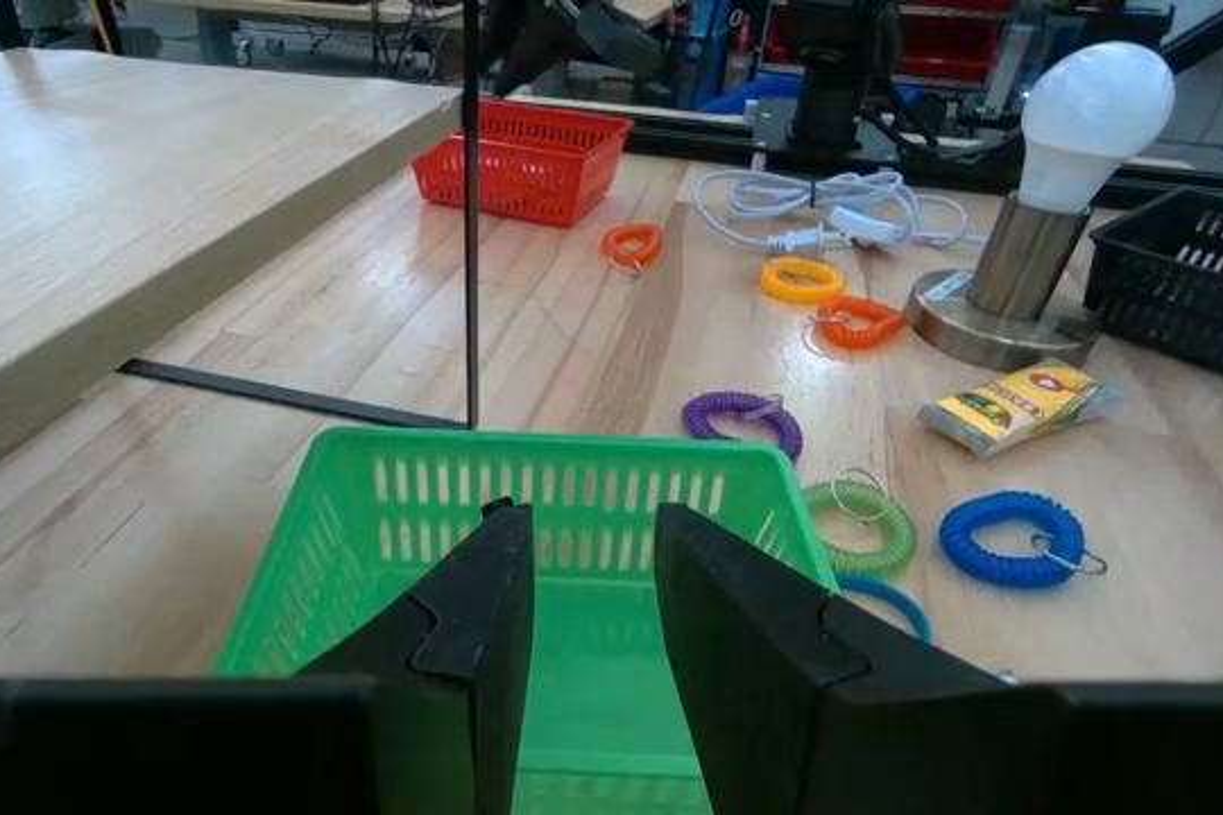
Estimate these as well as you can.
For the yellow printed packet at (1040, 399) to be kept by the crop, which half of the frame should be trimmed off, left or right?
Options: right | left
left
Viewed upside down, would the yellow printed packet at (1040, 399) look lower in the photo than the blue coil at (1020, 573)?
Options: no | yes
yes
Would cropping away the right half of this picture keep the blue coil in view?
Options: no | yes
no
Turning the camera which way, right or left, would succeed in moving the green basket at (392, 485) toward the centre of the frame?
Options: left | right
left
